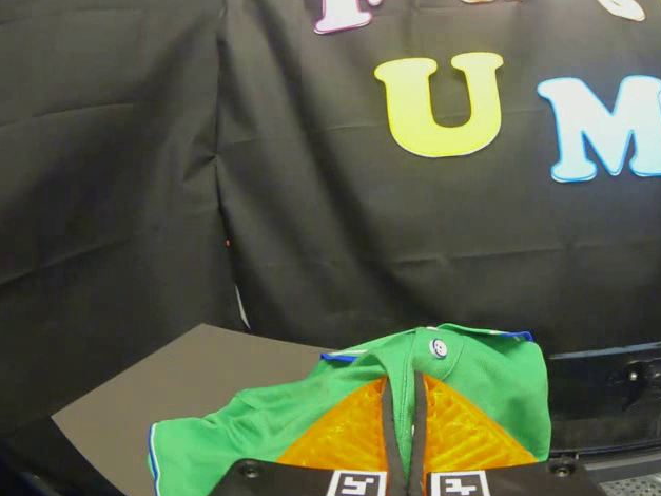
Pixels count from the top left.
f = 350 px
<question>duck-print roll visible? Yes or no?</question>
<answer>No</answer>
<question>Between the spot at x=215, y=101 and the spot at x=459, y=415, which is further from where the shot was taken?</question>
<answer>The more distant is the spot at x=215, y=101.</answer>
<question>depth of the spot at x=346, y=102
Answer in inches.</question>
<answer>Somewhere near 32.8 in.</answer>
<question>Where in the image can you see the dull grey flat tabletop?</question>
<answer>x=192, y=385</answer>
